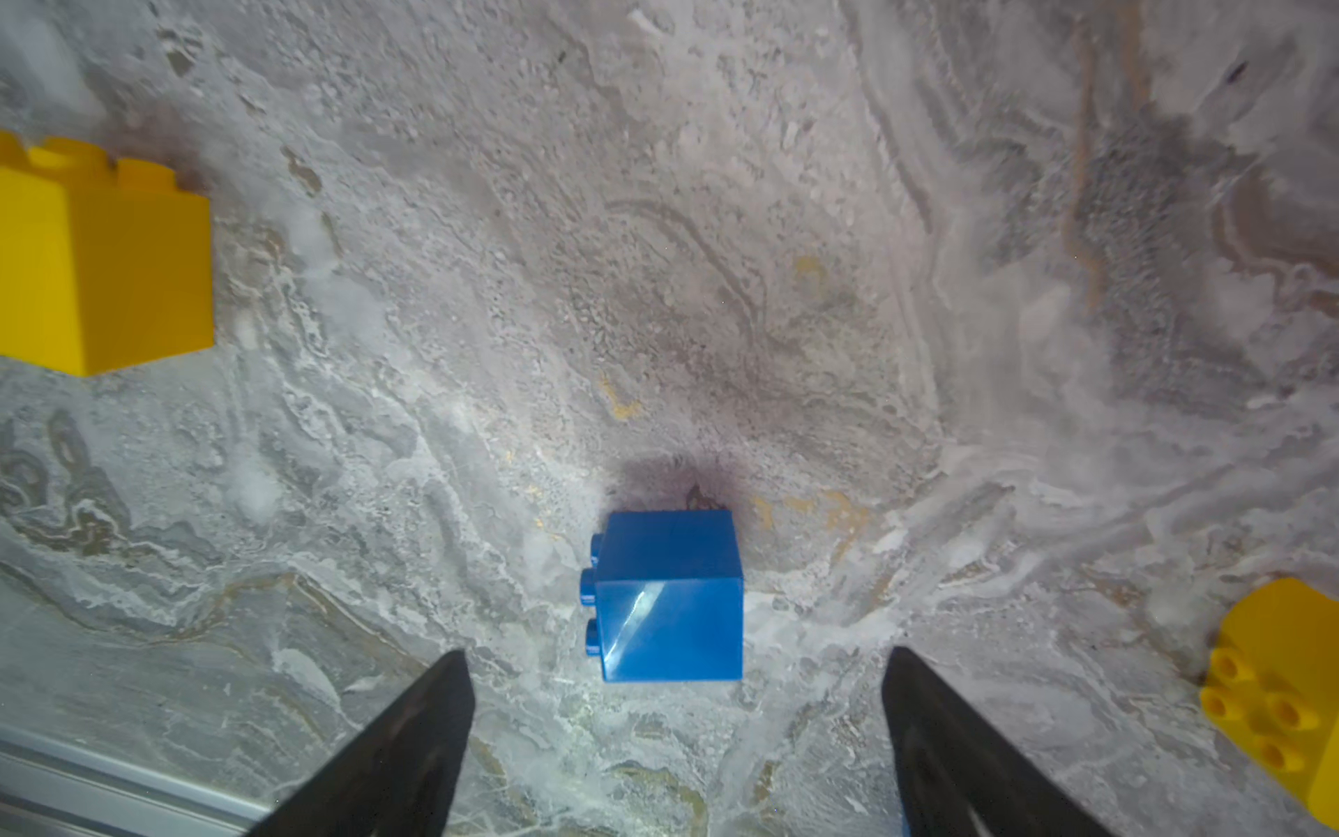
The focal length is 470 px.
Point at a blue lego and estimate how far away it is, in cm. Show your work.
Pixel: (670, 598)
Edges: (580, 597), (743, 594)
Apparent size = √((743 − 580)² + (597 − 594)²) = 163 px
True size ≈ 4.3 cm
Distance from the camera = focal length × true size ÷ apparent size = 470 × 4.3 ÷ 163 = 12.4 cm
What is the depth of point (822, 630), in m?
0.16
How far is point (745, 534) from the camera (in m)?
0.15
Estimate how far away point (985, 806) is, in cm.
6.4
